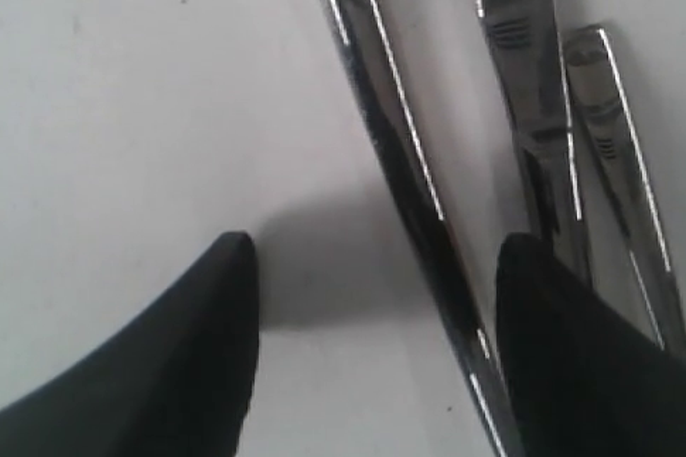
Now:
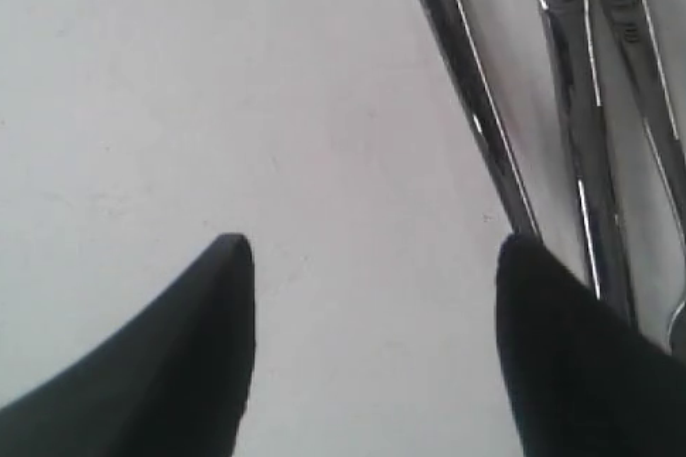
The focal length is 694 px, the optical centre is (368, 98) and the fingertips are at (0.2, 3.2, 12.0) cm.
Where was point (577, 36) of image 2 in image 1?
[561, 179]
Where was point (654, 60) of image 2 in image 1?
[639, 184]
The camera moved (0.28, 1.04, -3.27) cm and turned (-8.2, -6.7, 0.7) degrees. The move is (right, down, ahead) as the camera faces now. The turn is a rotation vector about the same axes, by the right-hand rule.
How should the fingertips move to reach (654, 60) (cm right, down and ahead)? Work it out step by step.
Match in image 1: (639, 184)
Lens distortion: small
With the camera's turn undone = (639, 184) rotated by (8.2, 6.7, -0.7) degrees = (736, 82)
Parallax in x = 736 - 654 = 82 px
Pixels from centre = 736 - 368 = 368 px
Depth = (focal length × move right - pixels from centre × move ahead) / parallax = (694 × 0.28 - 368 × (-3.27)) / 82 = (194.32 - (-1203.36)) / 82 = 1397.68 / 82 = 17.0 cm
Right of the camera = (x - centre x) × depth / focal length = (654 - 368) × 17.0 / 694 = 7.0 cm
Down from the camera = (y - centre y) × depth / focal length = (60 - 98) × 17.0 / 694 = -0.9 cm
Offset = (right, down, depth) - fingertips = (7.0, -0.9, 17.0) - (0.2, 3.2, 12.0) = (6.8, -4.1, 5.0) cm
Would the fingertips close on that exact spot? no
